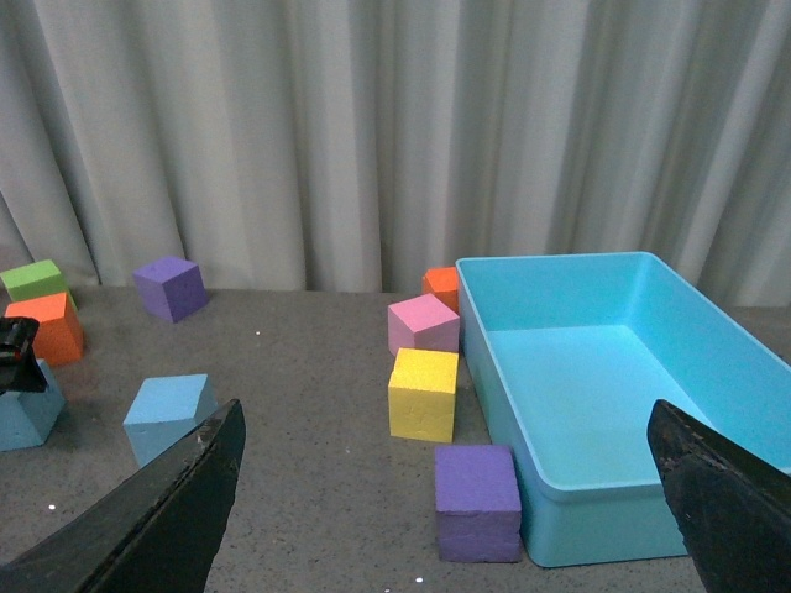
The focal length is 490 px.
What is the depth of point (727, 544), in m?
0.079
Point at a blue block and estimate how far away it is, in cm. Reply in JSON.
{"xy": [171, 404], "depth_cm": 41.5}
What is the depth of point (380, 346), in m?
0.596
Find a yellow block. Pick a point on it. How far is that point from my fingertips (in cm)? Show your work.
Where the fingertips would meet: pixel (434, 413), depth: about 10.0 cm
Yellow block: pixel (422, 389), depth: about 43.0 cm
Forward = object depth - fingertip depth = 43.0 - 10.0 = 33.0 cm
Right of the fingertips: about 1.5 cm
Down from the fingertips: about 5.4 cm
Distance = sqrt(forward^2 + right^2 + down^2) = sqrt(33.0^2 + 1.5^2 + 5.4^2) = 33.5 cm
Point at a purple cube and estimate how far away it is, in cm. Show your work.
Position in the image: (478, 507)
Opposite edges: (478, 445), (478, 561)
Size in the image = 561 - 445 = 116 px
True size: about 8.1 cm
Depth = focal length * true size / size in the image = 490 * 8.1 / 116 = 34.2 cm
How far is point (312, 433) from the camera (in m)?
0.473
